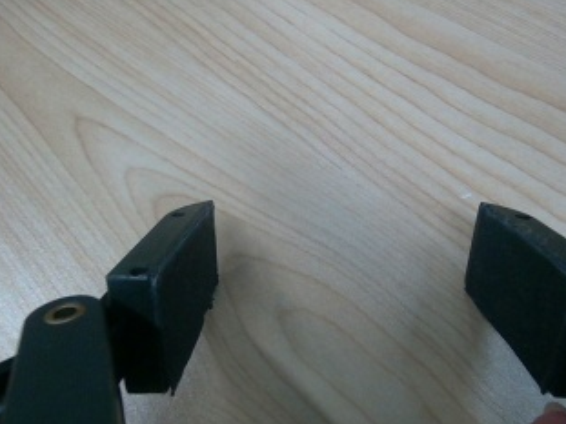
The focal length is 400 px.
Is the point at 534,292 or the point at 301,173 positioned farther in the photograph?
the point at 301,173

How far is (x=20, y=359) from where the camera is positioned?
2.16 inches

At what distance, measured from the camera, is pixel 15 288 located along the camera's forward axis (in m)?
0.110

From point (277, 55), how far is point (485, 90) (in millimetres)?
77

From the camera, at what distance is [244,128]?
133 millimetres

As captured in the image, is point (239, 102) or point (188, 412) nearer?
point (188, 412)

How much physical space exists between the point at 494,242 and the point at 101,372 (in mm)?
74

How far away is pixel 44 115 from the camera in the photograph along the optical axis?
141 millimetres

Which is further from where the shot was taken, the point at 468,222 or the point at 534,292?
the point at 468,222

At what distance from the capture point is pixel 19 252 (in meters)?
0.115

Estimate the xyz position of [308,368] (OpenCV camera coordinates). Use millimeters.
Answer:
(6, 38, 95)

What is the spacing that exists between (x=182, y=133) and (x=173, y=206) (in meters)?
0.028

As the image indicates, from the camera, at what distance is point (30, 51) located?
0.158 metres

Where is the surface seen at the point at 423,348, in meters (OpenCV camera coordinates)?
(0.035, 0.034, 0.095)

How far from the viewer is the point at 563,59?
0.142 meters

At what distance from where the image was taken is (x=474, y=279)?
99 mm

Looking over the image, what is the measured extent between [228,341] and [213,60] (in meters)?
0.103

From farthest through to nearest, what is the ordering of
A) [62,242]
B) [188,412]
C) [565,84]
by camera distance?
[565,84] > [62,242] > [188,412]

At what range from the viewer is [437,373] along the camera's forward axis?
92mm

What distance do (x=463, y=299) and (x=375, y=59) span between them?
0.306ft

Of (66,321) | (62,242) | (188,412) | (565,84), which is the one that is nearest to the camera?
(66,321)

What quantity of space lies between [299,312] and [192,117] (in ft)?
0.250

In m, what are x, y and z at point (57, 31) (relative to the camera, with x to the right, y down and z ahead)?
(-0.091, -0.073, 0.163)
